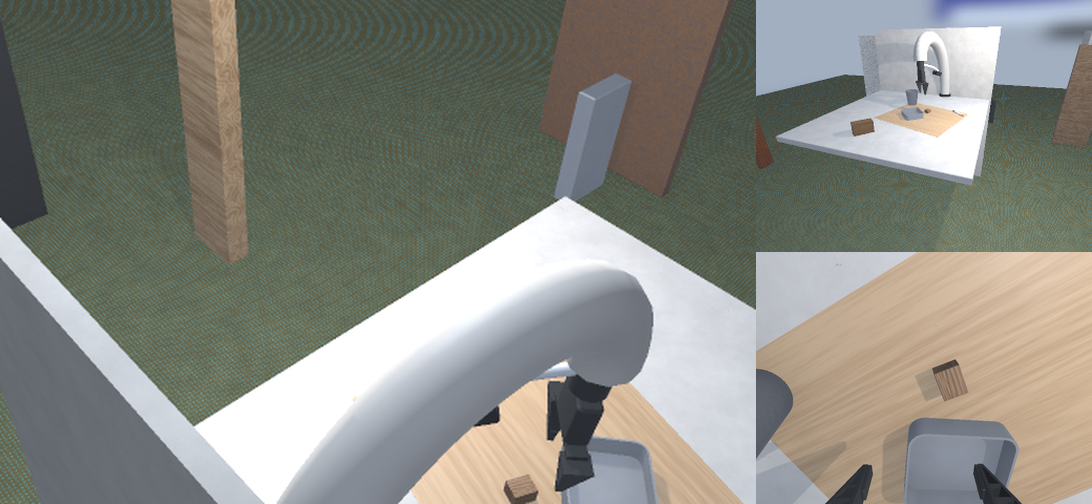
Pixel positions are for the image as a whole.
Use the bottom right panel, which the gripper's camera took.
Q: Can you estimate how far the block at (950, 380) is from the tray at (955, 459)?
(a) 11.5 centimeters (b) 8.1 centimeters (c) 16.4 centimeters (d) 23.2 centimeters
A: (a) 11.5 centimeters
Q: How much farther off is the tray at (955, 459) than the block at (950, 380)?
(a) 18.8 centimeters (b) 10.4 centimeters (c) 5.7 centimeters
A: (c) 5.7 centimeters
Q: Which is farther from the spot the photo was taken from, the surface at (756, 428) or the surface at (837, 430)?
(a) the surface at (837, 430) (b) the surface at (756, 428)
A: (a) the surface at (837, 430)
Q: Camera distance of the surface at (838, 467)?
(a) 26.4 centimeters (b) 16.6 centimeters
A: (a) 26.4 centimeters
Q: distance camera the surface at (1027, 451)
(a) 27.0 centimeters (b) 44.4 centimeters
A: (a) 27.0 centimeters
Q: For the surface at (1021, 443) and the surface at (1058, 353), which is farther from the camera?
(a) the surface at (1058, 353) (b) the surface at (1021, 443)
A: (b) the surface at (1021, 443)
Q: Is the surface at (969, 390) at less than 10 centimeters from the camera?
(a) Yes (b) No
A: (b) No
